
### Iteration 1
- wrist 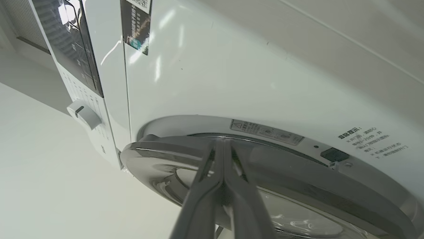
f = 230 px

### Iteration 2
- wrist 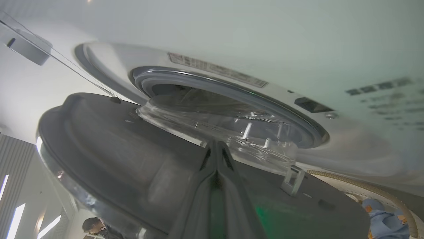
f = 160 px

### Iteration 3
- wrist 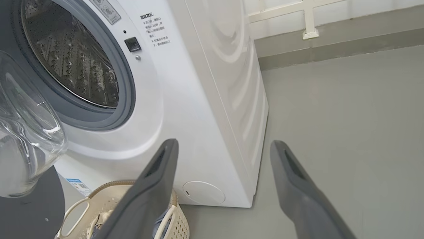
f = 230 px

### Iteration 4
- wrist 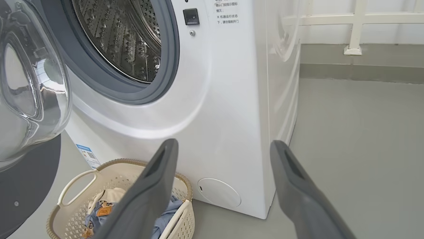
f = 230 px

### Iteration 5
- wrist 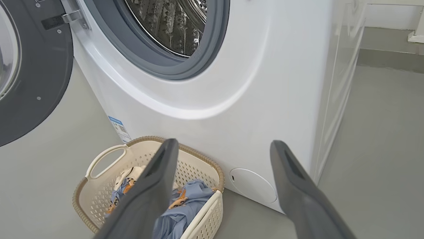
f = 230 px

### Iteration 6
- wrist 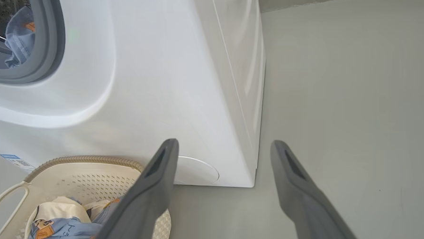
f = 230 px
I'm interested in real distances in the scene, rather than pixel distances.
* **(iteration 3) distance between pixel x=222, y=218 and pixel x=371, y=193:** 34.3 cm.
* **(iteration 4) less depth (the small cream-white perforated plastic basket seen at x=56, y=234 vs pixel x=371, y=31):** The small cream-white perforated plastic basket seen at x=56, y=234.
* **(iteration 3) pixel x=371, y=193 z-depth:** 51.0 cm.
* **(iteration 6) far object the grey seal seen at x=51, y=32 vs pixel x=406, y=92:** Pixel x=406, y=92.
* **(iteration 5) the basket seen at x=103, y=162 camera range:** 53.2 cm.
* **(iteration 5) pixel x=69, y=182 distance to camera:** 67.6 cm.
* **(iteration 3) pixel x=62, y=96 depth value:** 57.3 cm.
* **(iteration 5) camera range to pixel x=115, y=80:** 52.9 cm.
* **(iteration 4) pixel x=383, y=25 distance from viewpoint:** 95.3 cm.
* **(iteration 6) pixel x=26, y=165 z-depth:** 53.4 cm.
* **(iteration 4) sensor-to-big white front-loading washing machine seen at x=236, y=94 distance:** 34.8 cm.
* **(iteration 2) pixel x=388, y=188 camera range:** 29.1 cm.
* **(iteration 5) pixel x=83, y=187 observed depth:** 48.7 cm.
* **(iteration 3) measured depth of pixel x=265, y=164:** 66.3 cm.
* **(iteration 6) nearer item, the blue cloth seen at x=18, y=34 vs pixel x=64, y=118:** The blue cloth seen at x=18, y=34.
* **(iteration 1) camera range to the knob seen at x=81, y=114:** 38.9 cm.
